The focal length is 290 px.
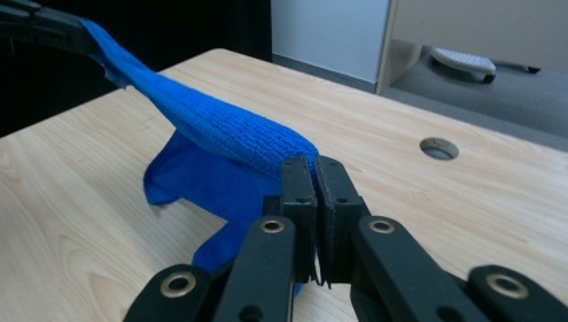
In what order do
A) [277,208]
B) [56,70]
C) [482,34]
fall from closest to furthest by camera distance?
[277,208] < [56,70] < [482,34]

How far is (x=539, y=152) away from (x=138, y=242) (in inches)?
19.87

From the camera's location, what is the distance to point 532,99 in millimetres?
1525

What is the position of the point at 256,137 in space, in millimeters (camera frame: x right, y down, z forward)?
(-13, -11, 140)

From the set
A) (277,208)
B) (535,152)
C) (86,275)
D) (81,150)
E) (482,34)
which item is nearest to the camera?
(277,208)

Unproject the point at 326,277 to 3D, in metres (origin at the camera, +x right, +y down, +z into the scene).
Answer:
(0.012, 0.033, 0.082)

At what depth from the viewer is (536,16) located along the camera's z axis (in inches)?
42.33

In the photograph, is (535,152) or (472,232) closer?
(472,232)

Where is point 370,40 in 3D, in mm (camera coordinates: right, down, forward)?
(448, -616, 1493)

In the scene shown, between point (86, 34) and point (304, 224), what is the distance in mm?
260

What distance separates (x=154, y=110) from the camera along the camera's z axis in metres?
0.504

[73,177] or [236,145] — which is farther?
[73,177]

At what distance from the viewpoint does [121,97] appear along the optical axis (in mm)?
545

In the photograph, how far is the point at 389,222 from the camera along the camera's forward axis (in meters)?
0.072

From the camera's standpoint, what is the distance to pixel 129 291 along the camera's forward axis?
0.868ft

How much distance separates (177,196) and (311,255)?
0.300 meters

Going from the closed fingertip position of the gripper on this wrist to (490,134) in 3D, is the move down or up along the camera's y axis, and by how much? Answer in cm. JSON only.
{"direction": "up", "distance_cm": 4.3}

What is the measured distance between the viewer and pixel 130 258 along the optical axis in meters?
0.290

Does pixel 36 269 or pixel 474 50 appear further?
pixel 474 50

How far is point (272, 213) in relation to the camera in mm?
88

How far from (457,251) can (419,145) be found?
165 mm

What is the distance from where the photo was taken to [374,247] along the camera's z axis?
0.063m

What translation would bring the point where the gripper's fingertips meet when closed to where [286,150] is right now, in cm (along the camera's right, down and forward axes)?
(-0.8, -1.1, 2.1)

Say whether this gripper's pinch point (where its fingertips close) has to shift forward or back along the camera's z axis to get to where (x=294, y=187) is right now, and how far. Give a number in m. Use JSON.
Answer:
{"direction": "back", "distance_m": 0.026}

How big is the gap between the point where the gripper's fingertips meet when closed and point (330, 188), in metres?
0.028

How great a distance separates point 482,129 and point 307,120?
0.844ft

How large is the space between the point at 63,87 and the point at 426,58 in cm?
201.9
